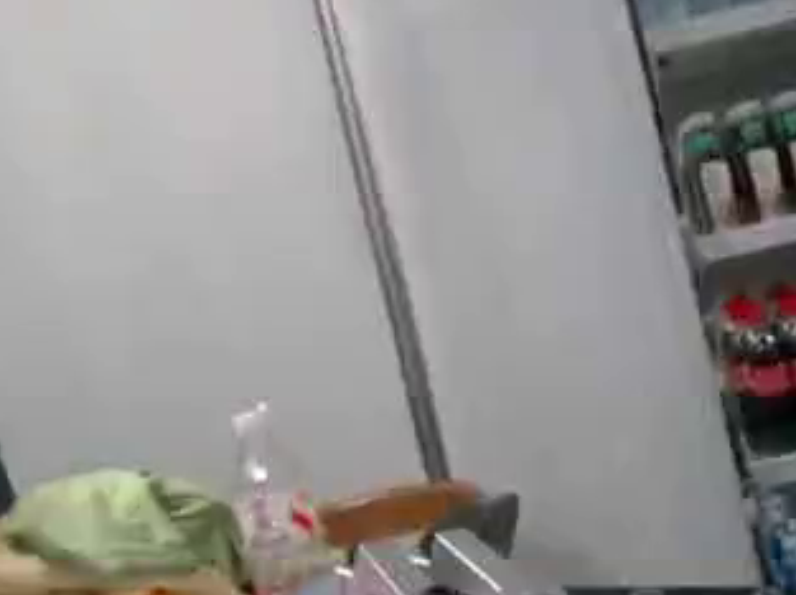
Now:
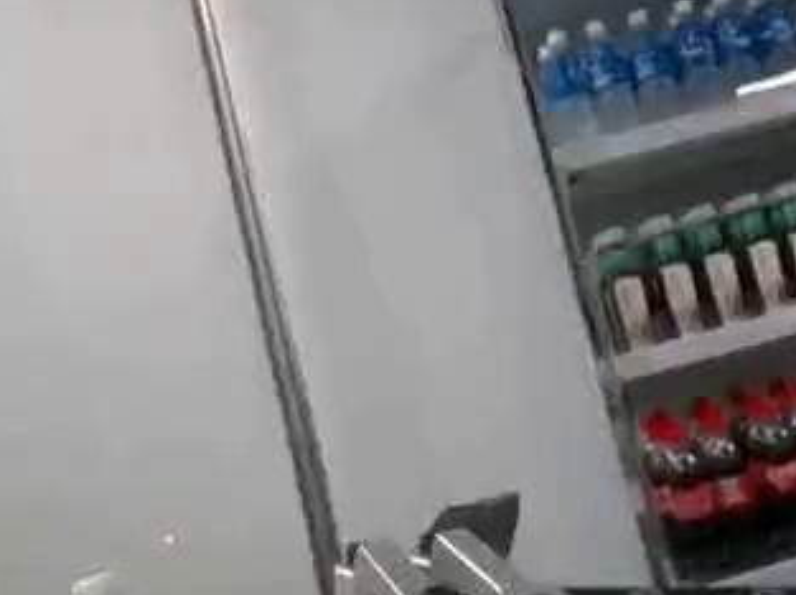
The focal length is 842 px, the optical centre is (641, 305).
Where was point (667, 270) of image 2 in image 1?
[753, 155]
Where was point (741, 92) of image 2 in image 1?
out of view
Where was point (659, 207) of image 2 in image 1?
[748, 91]
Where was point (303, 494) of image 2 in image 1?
[402, 360]
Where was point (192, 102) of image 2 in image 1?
out of view
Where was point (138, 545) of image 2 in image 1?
[256, 400]
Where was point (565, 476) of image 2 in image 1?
[645, 353]
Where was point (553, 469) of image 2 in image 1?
[633, 345]
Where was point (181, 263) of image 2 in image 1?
[285, 140]
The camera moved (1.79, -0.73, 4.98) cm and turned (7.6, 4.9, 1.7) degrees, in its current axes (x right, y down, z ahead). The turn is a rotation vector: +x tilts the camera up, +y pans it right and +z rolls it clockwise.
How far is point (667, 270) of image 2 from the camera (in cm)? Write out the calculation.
Match in image 1: (753, 155)
Lens distortion: small
Without the rotation = (753, 155) rotated by (-7.6, -4.9, -1.7) degrees = (676, 267)
Parallax in x = 676 - 667 = 9 px, too small to triangulate
Estimated depth ~ 128.5 cm
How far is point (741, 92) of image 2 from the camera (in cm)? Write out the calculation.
Match in image 1: out of view, so can't triangulate
Estimated depth ~ 137.8 cm
